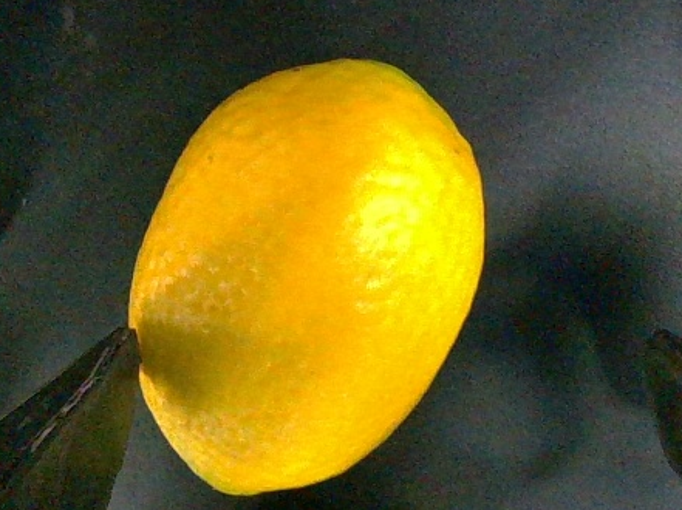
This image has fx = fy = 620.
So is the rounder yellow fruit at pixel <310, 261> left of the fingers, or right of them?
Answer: left
